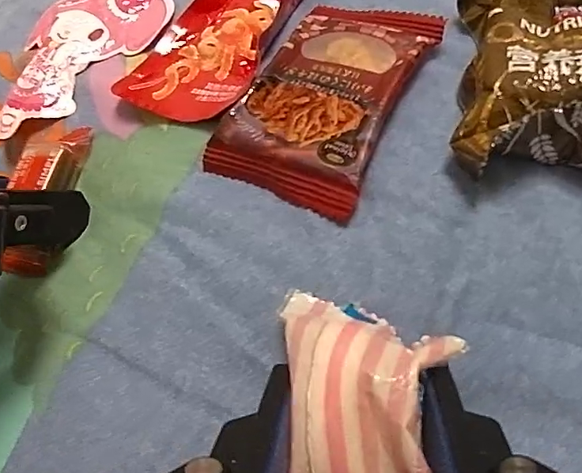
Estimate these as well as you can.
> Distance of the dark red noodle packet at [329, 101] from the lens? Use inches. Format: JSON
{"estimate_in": 6.2}
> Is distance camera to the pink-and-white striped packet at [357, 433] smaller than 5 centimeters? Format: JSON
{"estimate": false}
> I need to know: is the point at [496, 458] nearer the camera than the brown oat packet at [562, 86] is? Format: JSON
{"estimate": true}
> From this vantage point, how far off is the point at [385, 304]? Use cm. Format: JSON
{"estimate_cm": 12.4}
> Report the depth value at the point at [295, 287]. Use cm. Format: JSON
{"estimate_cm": 13.3}
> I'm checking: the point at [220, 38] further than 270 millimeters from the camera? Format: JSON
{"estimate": false}
